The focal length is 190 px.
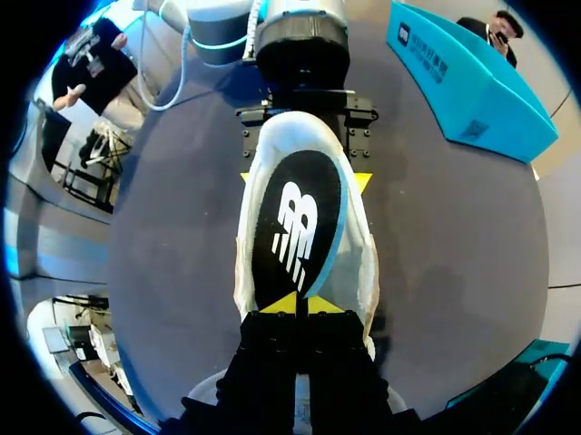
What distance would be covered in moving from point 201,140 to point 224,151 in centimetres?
6.4

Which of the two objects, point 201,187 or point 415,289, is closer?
point 415,289

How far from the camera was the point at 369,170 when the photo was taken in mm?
159

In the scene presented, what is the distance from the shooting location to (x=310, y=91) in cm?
14.2

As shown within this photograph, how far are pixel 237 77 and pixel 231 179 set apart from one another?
10.00 inches

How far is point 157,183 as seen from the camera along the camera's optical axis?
25.3 centimetres

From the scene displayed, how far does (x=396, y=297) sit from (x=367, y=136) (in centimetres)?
16.8

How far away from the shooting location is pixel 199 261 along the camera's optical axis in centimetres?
21.3

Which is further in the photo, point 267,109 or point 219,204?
point 219,204

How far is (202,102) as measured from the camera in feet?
0.937

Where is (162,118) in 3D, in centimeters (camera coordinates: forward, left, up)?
(30.0, 32.1, 24.0)

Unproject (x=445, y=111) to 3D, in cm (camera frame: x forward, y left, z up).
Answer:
(19.1, -21.4, 16.9)

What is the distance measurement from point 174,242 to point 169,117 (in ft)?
0.959

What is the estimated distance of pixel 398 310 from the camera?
0.573ft

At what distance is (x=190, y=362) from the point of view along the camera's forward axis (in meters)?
0.182

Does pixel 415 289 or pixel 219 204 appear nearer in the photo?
pixel 415 289

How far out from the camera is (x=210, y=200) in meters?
0.229

